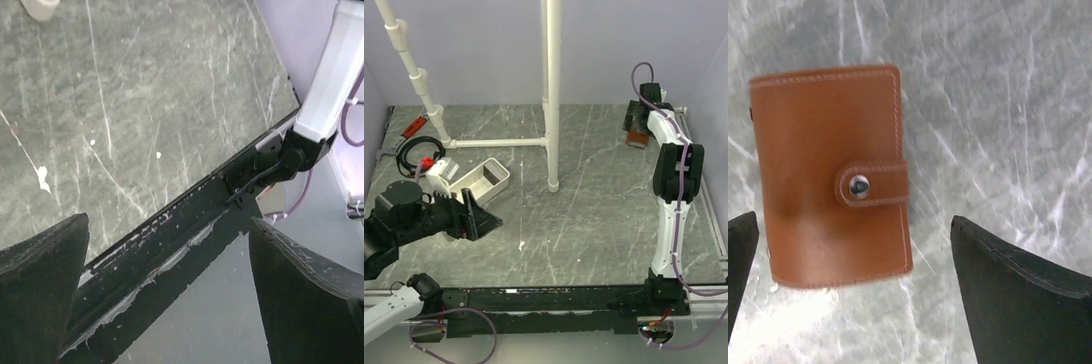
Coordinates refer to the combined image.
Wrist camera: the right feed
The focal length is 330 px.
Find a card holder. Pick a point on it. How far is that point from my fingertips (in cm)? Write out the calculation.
Where the fingertips would meet: pixel (852, 222), depth: about 14.9 cm
Card holder: pixel (830, 175), depth: about 14.9 cm
Ahead = object depth - fingertip depth = 14.9 - 14.9 = 0.0 cm
Right of the fingertips: about -1.0 cm
Down from the fingertips: about -2.1 cm
Distance = sqrt(ahead^2 + right^2 + down^2) = sqrt(0.0^2 + (-1.0)^2 + (-2.1)^2) = 2.3 cm
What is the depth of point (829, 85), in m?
0.144
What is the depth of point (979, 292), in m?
0.110
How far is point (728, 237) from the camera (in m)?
0.119
